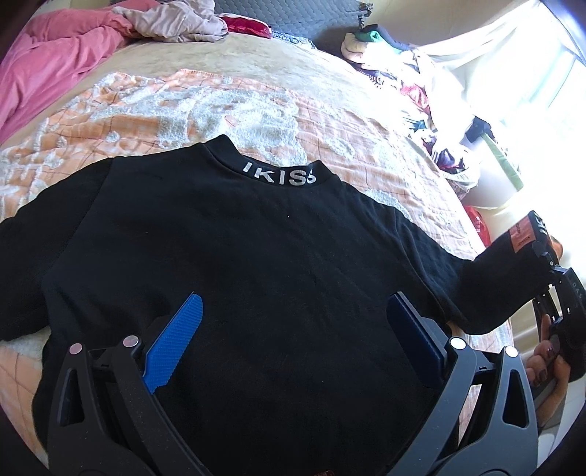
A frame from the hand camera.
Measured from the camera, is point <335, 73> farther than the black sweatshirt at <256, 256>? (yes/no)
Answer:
Yes.
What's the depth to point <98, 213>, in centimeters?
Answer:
Approx. 14.2 centimeters.
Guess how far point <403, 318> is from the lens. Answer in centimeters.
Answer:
Approx. 8.9 centimeters.
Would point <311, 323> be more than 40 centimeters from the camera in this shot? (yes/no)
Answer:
No.
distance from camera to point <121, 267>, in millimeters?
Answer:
Approx. 136 millimeters.
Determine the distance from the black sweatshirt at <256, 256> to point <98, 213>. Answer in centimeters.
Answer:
Approx. 15.0 centimeters.
